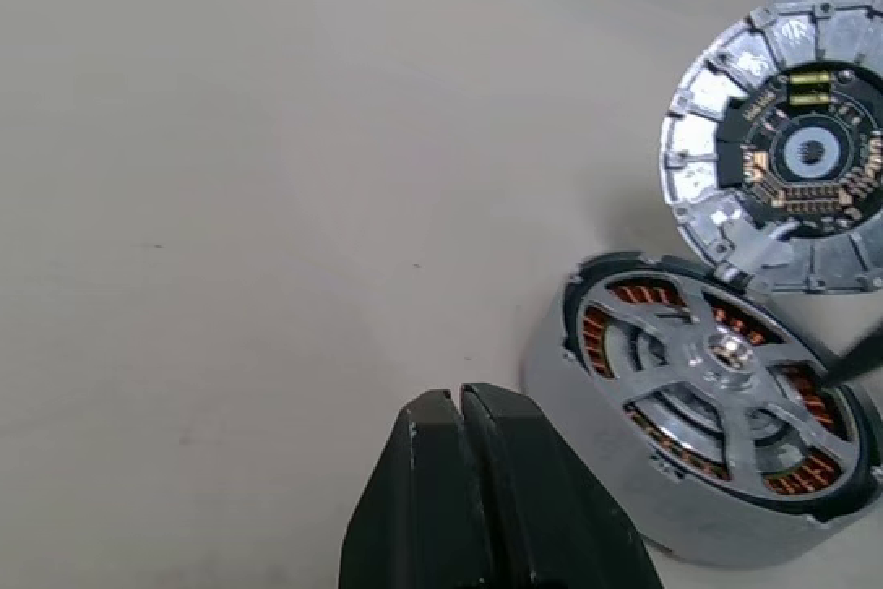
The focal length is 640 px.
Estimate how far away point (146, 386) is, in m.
0.145
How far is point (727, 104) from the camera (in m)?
0.190
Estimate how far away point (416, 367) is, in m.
0.172
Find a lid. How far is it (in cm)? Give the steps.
Position in the image: (784, 124)
Edge pixels: (783, 4), (783, 291)
Apparent span = 291 - 4 = 287 px
Physical span ≈ 8.2 cm
Distance = focal length * physical span / apparent span = 640 * 8.2 / 287 = 18.3 cm
